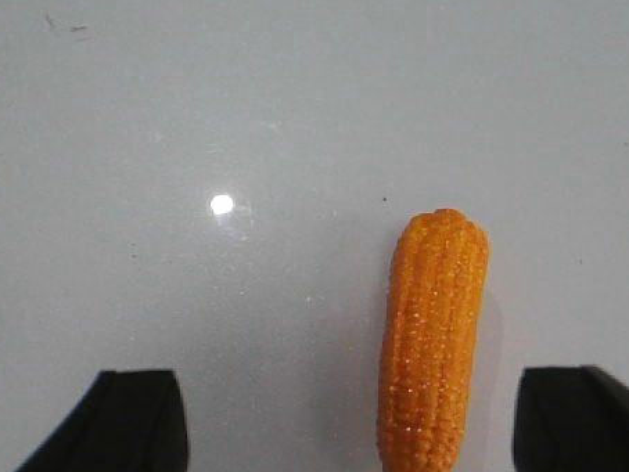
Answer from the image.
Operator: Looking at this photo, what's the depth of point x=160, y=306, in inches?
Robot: Roughly 14.0 inches.
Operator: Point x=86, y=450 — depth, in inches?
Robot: I'd estimate 3.6 inches.
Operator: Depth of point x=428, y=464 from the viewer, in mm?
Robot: I'd estimate 283 millimetres.
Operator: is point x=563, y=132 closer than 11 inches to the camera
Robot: no
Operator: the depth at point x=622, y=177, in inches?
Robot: I'd say 15.0 inches.
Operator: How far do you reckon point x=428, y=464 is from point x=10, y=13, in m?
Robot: Around 0.390 metres.
